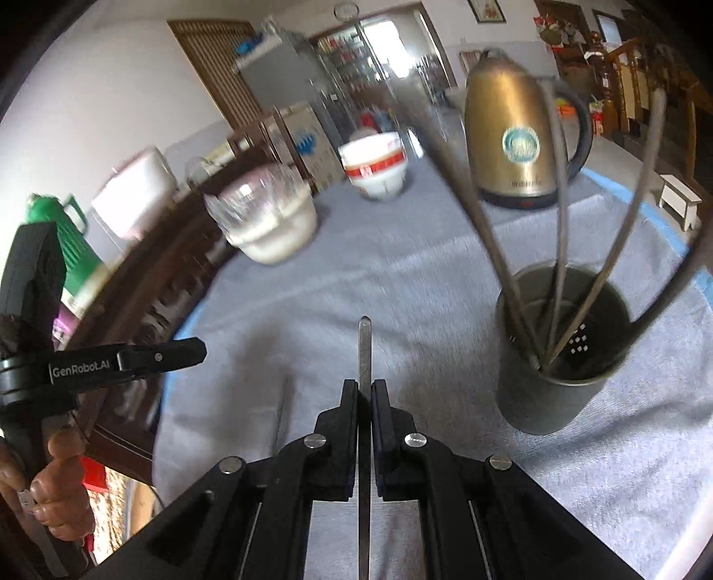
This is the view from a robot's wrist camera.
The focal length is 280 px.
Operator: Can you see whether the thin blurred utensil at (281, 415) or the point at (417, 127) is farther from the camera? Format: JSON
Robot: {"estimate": "thin blurred utensil at (281, 415)"}
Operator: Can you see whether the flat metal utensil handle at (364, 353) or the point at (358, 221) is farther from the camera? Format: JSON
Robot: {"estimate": "point at (358, 221)"}
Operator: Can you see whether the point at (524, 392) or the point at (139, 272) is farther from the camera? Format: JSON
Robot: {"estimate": "point at (139, 272)"}
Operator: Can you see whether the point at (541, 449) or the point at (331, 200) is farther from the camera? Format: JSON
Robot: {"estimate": "point at (331, 200)"}
